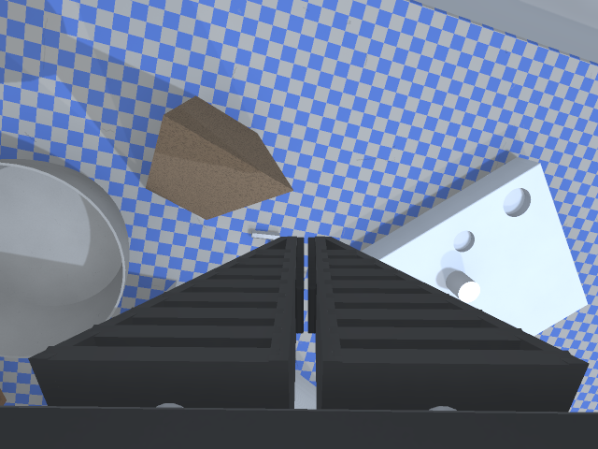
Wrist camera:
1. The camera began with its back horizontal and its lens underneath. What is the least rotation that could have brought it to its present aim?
21°.
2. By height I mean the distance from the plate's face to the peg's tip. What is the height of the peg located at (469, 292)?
1.9 centimetres.
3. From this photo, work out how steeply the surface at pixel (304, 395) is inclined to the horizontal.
90°.
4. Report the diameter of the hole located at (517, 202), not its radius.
2.2 centimetres.
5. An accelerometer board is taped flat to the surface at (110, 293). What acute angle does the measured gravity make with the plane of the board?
12°.
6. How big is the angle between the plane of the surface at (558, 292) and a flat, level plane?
0°.
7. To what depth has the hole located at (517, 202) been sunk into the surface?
0.7 centimetres.
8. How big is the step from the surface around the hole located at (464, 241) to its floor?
0.5 centimetres.
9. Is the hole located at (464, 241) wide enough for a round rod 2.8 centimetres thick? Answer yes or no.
No.
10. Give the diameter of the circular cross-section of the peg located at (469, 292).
1.7 centimetres.
